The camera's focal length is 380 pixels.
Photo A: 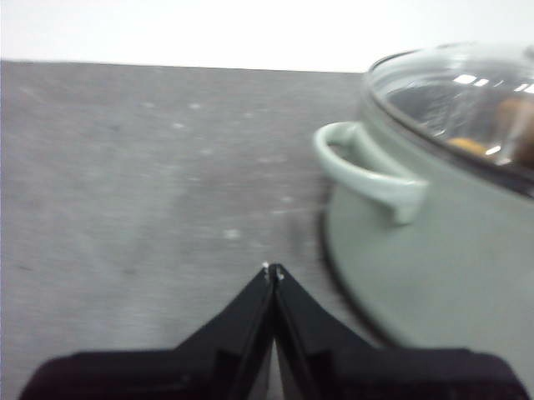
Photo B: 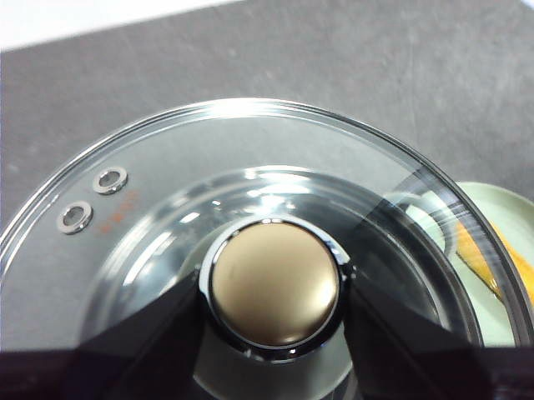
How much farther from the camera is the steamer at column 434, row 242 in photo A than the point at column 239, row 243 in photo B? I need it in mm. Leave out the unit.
75
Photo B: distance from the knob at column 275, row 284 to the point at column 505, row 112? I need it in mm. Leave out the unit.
596
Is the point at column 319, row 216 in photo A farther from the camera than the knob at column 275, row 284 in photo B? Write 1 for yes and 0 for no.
1
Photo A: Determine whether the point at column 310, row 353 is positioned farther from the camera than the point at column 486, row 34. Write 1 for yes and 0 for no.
0
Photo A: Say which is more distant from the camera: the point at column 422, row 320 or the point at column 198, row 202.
point at column 198, row 202
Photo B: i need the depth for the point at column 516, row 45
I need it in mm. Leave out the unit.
669
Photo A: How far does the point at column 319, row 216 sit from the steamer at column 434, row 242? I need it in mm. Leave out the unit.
177
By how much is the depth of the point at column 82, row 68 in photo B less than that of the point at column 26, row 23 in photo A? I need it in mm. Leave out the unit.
111
